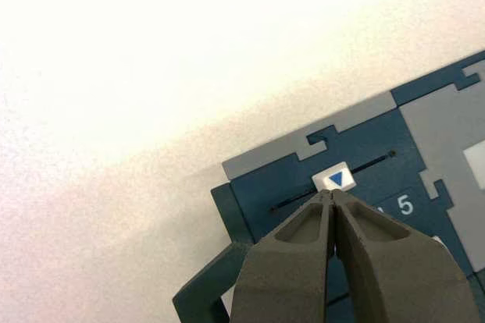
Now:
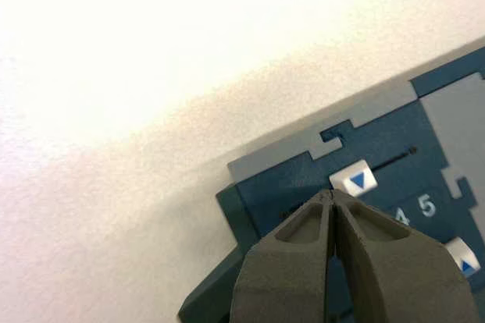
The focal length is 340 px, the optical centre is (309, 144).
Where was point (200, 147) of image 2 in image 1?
[202, 154]
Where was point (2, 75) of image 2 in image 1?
[30, 86]
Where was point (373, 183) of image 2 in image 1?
[351, 183]
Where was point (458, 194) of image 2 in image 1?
[435, 195]
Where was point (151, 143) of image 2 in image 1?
[158, 150]
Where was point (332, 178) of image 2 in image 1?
[314, 177]
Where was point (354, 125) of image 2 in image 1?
[338, 130]
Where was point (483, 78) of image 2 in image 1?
[458, 89]
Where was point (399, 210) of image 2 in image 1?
[379, 209]
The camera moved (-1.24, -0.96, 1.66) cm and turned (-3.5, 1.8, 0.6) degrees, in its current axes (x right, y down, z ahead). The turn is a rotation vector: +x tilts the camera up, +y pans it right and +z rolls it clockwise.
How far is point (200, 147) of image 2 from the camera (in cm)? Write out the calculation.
Same point in image 1: (202, 154)
Lens distortion: small
With the camera's turn undone = (202, 154) rotated by (3.5, -1.8, -0.6) degrees = (190, 134)
Parallax in y = 134 − 147 = -13 px
Pixels from centre = 134 − 144 = -10 px
Depth = (focal length × move down − pixels from centre × move ahead) ÷ parallax = (340 × (-0.96) − (-10) × 1.66) ÷ (-13) = (-326.4 − (-16.6)) ÷ (-13) = -309.8 ÷ (-13) = 23.8 cm
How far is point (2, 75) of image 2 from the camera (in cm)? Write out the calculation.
Same point in image 1: (30, 86)
Lens distortion: small
With the camera's turn undone = (30, 86) rotated by (3.5, -1.8, -0.6) degrees = (7, 66)
Parallax in y = 66 − 75 = -9 px, too small to triangulate
Depth by eye ≈ 22.1 cm
